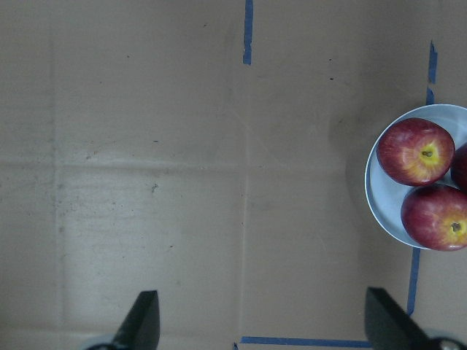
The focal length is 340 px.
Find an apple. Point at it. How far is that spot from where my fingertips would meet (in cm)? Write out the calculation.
Where the fingertips would meet: pixel (260, 299), depth ~ 16.0 cm
Apple: pixel (416, 149), depth ~ 36.5 cm
Ahead = object depth - fingertip depth = 36.5 - 16.0 = 20.5 cm
Right of the fingertips ~ 18.2 cm
Down from the fingertips ~ -8.5 cm
Distance = sqrt(ahead**2 + right**2 + down**2) = sqrt(20.5**2 + 18.2**2 + (-8.5)**2) = 28.7 cm
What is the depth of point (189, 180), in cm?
44.1
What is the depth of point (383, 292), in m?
0.138
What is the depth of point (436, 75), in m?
0.425
